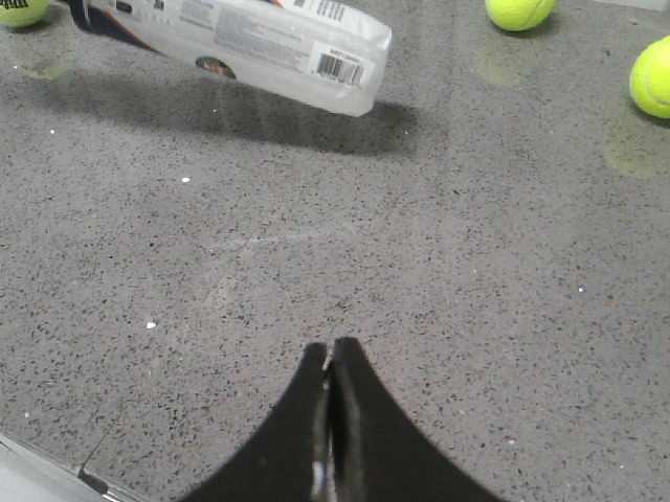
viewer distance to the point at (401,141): 0.435 meters
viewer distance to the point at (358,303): 0.329 meters
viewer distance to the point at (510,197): 0.387 meters
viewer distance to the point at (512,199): 0.387 meters
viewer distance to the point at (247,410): 0.286 meters
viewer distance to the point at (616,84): 0.480 meters
